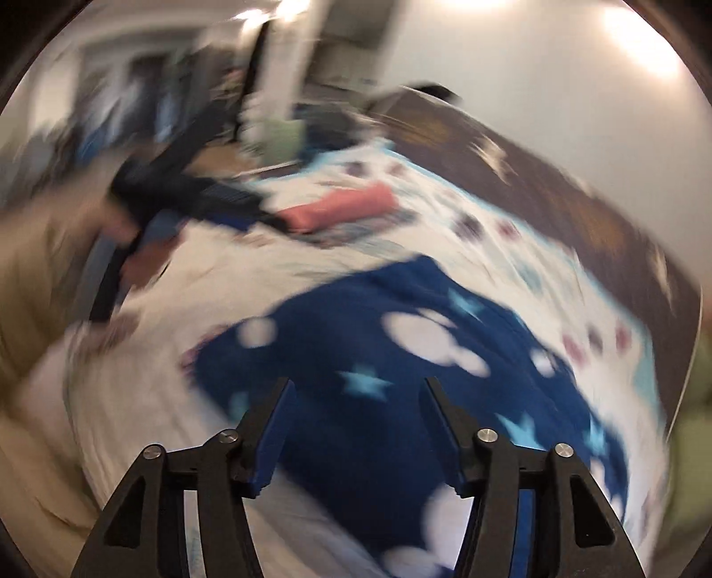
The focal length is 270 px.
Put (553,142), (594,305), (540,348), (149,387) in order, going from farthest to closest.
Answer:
(553,142)
(594,305)
(540,348)
(149,387)

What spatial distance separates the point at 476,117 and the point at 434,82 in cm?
30.5

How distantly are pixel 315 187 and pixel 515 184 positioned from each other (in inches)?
31.44

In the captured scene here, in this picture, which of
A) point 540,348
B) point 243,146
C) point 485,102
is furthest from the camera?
point 243,146

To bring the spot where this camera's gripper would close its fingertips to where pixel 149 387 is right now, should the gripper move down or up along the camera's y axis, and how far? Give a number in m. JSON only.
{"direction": "down", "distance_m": 0.025}

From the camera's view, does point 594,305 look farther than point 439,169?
No

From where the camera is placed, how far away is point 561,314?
62.4 cm

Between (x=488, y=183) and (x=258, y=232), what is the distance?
0.903 meters

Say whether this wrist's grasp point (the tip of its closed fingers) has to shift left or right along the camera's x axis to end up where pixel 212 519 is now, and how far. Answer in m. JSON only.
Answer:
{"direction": "left", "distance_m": 0.033}

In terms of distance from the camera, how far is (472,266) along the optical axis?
0.505 m

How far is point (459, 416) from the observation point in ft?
0.275

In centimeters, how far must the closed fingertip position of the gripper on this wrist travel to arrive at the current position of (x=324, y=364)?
7.7

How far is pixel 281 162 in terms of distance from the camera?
40.90 inches

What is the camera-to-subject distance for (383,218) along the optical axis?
608 mm

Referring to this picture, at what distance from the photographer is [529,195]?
2.868ft

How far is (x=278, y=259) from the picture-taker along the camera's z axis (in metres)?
0.401

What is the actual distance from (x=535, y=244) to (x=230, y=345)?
2.953 ft

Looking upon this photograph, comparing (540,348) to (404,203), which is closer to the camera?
(540,348)

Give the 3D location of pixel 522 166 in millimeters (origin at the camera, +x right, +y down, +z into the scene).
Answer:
(715, -638, 922)

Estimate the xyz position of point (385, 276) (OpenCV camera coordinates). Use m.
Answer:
(0.030, -0.040, 0.314)

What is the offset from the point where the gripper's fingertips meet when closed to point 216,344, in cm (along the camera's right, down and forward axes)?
(-11.6, -1.0, 7.0)

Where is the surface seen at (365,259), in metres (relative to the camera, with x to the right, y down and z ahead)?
(0.009, -0.078, 0.411)

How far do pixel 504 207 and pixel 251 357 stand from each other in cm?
102.8

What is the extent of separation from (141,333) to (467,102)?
5.247 feet

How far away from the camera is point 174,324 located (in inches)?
9.13

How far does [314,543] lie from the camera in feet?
0.393

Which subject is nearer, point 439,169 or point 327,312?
point 327,312
